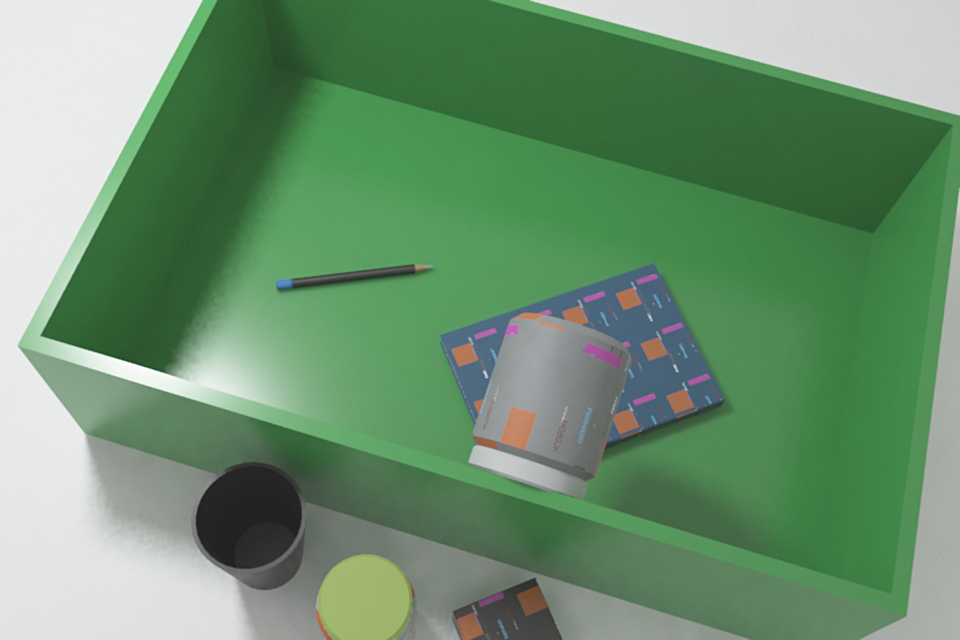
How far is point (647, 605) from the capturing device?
85.4cm

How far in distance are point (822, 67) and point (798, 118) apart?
222 millimetres

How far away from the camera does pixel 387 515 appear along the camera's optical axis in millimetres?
846

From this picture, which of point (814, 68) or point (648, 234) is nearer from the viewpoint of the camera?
point (648, 234)

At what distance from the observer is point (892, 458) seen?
0.778 m

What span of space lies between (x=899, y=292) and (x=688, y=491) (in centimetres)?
22.8

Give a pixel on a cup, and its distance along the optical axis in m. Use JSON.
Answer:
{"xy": [252, 524], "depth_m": 0.865}

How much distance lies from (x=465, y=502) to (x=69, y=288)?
0.310 m

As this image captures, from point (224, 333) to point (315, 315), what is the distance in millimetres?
77

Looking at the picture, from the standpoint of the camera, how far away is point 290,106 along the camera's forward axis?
41.03 inches

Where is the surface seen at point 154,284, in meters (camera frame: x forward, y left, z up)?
(0.922, 0.269, 0.029)

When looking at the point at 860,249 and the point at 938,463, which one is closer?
the point at 938,463

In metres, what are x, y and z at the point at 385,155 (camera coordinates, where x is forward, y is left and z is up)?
(1.024, 0.087, 0.151)

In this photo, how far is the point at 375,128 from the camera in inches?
40.81

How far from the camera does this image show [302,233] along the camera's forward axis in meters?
0.984

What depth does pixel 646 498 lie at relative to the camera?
89.5 cm

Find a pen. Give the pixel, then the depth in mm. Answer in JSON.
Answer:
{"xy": [350, 276], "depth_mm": 959}

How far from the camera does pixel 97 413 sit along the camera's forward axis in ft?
2.731
